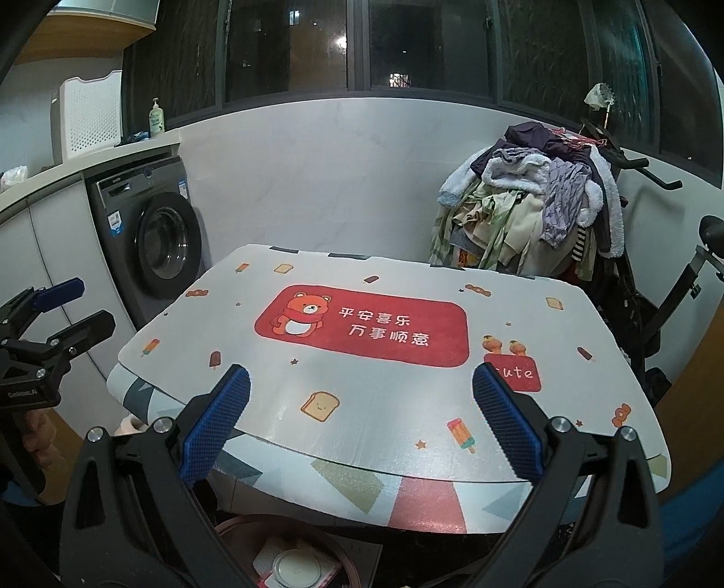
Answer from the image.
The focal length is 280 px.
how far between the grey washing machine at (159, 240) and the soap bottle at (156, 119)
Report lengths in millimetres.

About 708 millimetres.

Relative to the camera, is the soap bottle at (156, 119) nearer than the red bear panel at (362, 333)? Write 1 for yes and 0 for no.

0

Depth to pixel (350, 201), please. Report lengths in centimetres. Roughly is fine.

About 127 centimetres.

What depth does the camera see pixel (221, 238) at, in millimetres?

About 1346 millimetres.

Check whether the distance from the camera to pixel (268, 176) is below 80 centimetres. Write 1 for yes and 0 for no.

0

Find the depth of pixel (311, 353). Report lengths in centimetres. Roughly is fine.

About 43 centimetres.

